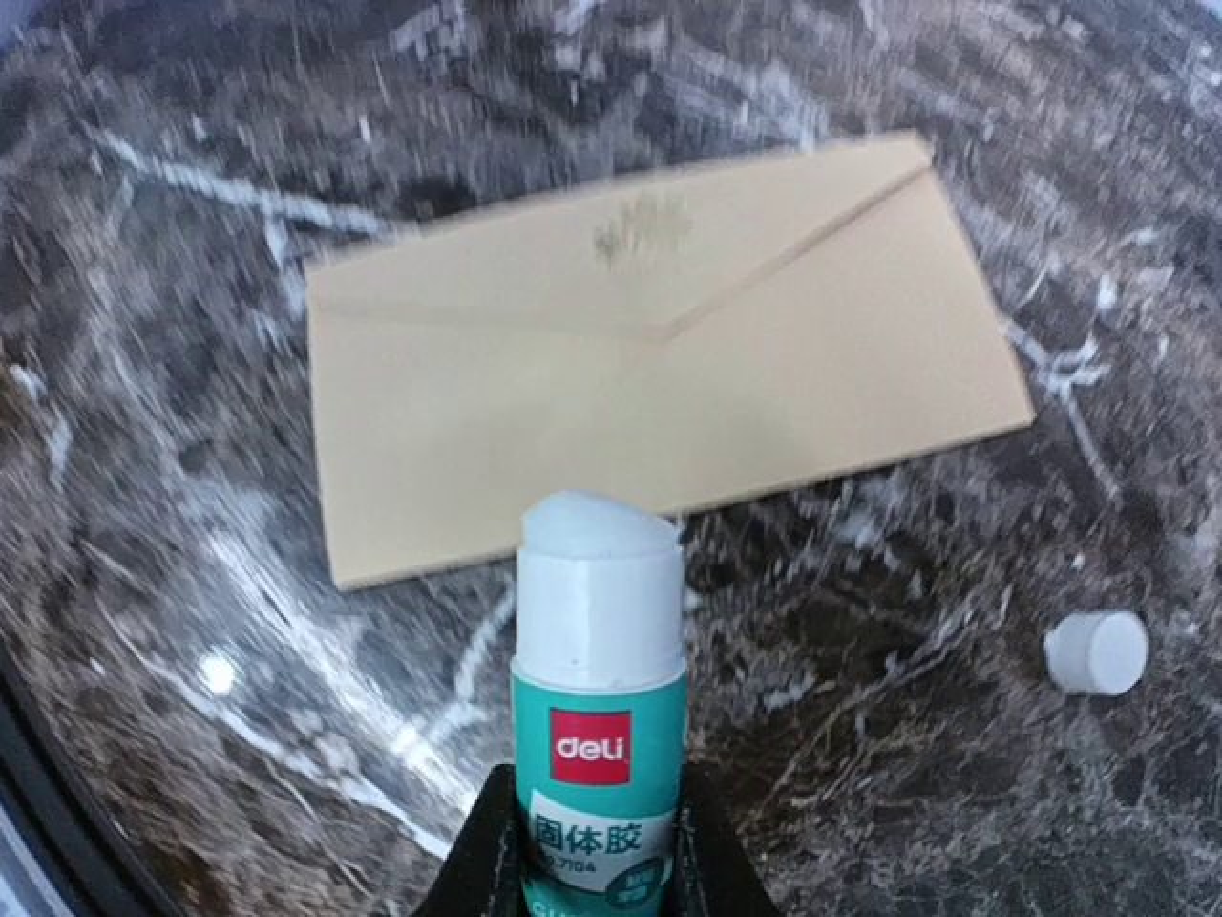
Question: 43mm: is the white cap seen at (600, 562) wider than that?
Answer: No

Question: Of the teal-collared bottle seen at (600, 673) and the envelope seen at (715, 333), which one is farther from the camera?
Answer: The envelope

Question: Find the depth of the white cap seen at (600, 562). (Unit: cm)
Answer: Roughly 7.6cm

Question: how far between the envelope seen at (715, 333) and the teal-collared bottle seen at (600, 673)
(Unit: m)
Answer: Roughly 0.133m

